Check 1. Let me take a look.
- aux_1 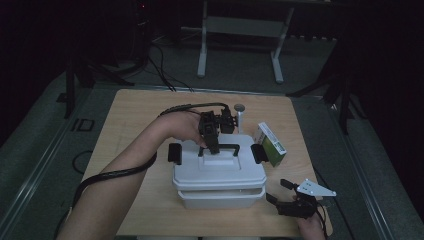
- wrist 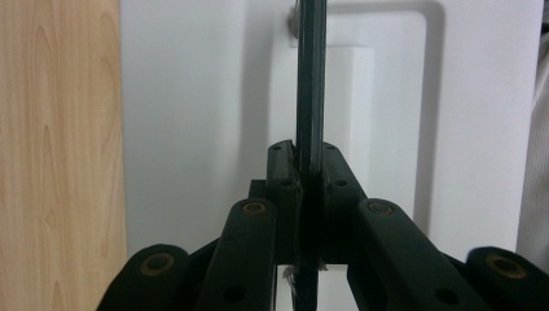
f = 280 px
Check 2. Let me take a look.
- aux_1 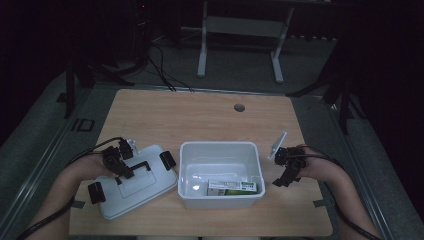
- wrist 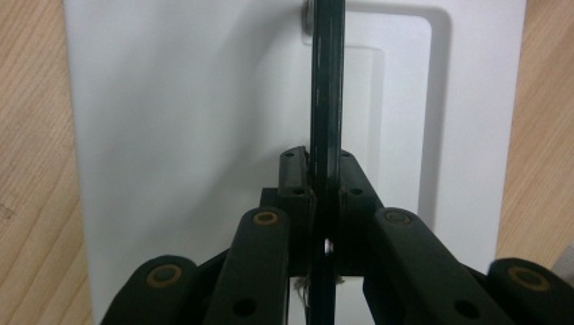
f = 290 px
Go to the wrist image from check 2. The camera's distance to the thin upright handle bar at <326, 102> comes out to 3.2 inches.
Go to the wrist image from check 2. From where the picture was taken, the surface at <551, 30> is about 5.9 inches away.
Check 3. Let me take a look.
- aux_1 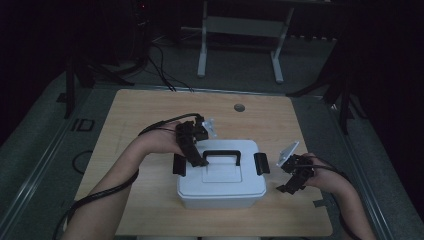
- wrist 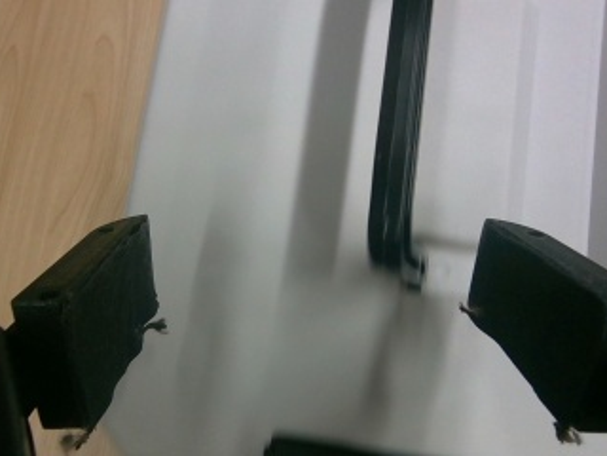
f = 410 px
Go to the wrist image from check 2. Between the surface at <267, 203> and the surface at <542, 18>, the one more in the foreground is the surface at <267, 203>.
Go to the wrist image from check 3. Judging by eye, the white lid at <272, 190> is 4.8 inches from the camera.
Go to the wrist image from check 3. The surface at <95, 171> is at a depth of 10.5 inches.
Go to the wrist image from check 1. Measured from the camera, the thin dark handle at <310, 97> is 3.4 inches away.
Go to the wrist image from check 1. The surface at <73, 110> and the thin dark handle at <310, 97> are 11.8 inches apart.
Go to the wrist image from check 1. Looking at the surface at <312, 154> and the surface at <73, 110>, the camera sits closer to the surface at <312, 154>.
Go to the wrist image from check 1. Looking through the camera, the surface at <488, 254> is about 2.4 inches away.
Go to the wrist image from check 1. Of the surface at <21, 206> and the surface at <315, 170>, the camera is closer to the surface at <315, 170>.
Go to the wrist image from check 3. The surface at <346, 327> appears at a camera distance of 4.6 inches.
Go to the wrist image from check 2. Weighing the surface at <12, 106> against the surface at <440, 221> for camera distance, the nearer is the surface at <12, 106>.
